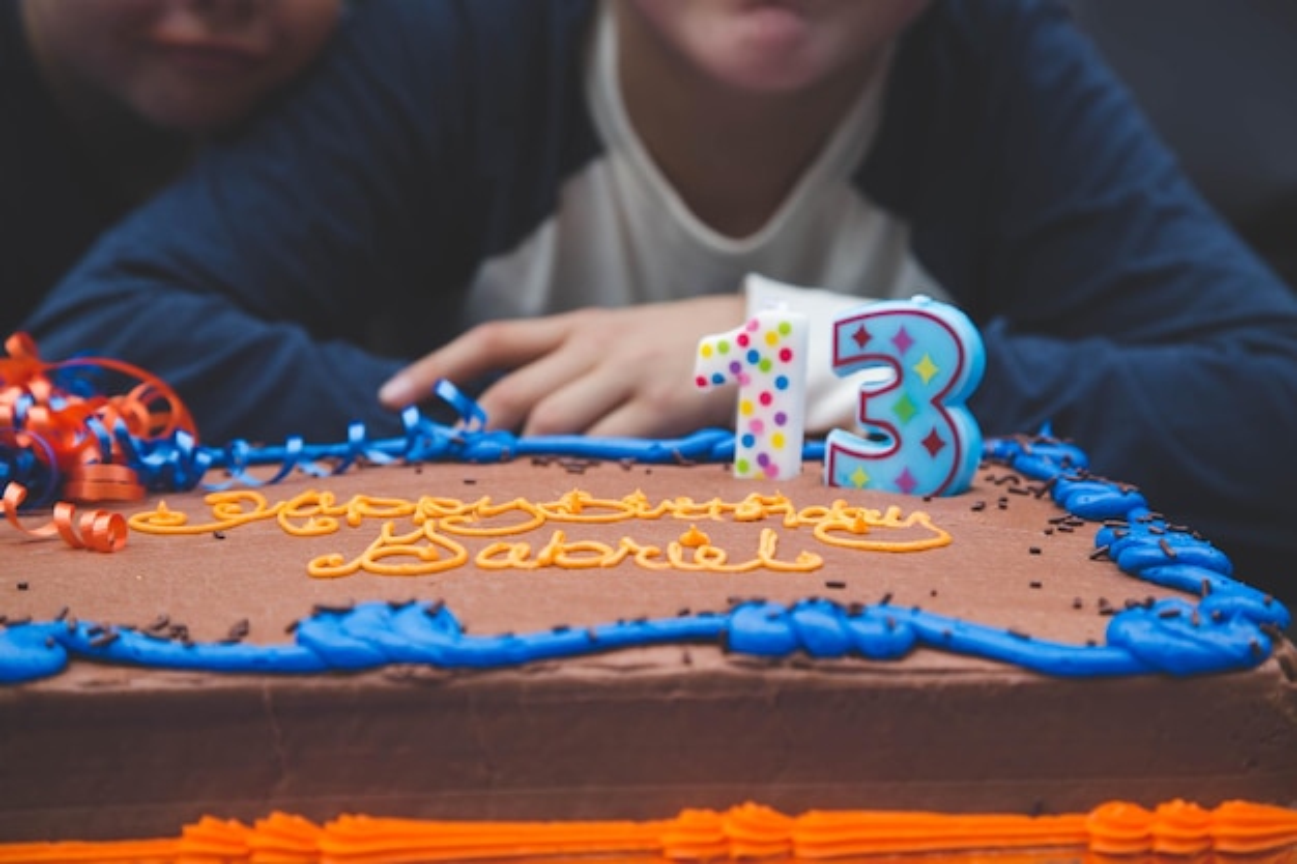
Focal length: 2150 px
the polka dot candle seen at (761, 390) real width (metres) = 0.037
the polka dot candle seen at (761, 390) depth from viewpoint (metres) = 0.762
